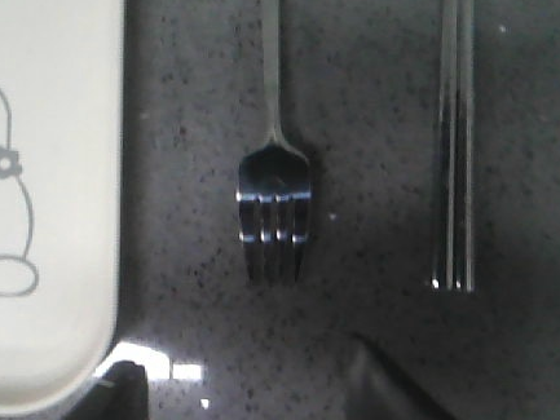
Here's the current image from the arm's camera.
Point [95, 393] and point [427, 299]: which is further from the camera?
Point [427, 299]

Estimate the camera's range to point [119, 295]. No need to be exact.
About 21 cm

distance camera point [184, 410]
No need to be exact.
About 21 cm

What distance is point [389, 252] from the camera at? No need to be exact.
About 22 cm

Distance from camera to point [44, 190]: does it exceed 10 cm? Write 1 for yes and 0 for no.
1

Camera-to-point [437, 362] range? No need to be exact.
About 22 cm

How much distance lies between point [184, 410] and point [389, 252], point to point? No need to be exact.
About 9 cm

